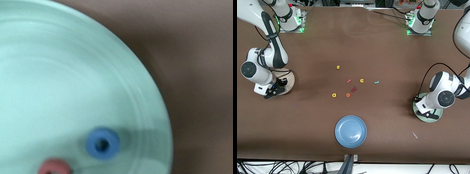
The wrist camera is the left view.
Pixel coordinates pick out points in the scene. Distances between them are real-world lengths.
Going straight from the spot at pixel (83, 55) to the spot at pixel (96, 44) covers 14 millimetres.
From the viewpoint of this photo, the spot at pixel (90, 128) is 187 millimetres away.
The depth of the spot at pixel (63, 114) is 186 millimetres.
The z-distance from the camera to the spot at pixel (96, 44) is 161 millimetres.
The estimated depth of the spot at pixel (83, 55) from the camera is 169 millimetres.
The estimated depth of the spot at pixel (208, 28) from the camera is 167 millimetres.
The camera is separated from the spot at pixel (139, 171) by 186 millimetres.
